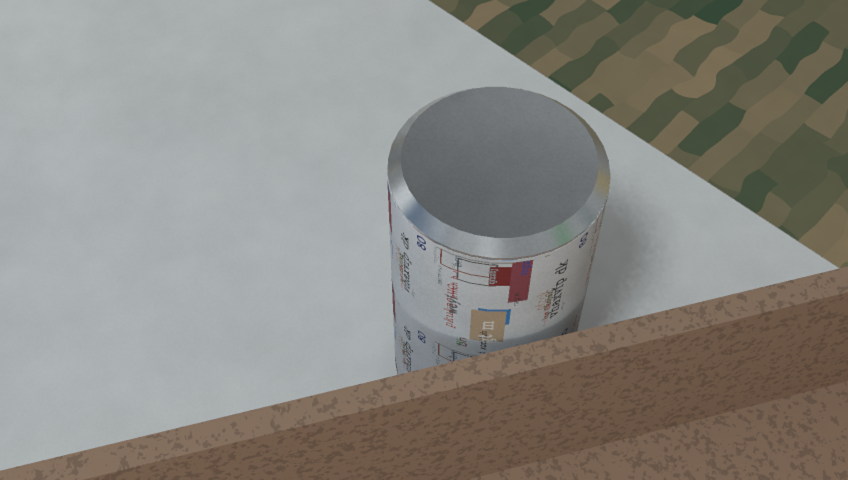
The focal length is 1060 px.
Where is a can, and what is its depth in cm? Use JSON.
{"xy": [491, 223], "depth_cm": 29.7}
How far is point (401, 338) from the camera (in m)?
0.367
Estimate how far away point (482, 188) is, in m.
0.305
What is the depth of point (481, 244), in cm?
29.5
